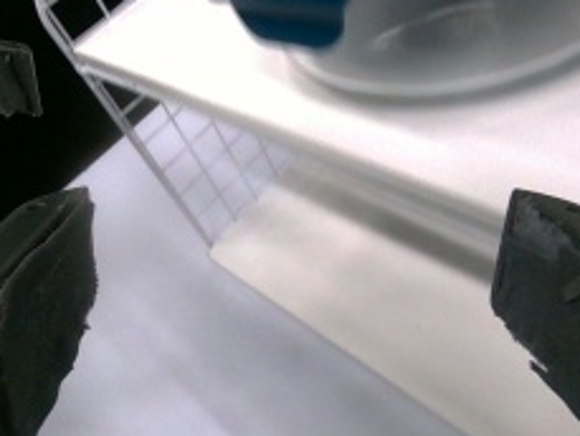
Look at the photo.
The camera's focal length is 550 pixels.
Estimate depth: point (160,229). Measure in millimetres. -> 473
For this image, is point (515,183) less than 80 millimetres away from the camera? Yes or no? -> no
What's the distance to point (525,282) from the camera position, in millimetres? -> 92
Need the farther of point (226,64) and point (391,384) from the camera. -> point (391,384)
quick q: point (72,378) farther from cam than point (322,429)? Yes or no? -> yes
If I drew a straight line from point (391,384) to point (160,229), how long would it be, in millimetres? -> 243
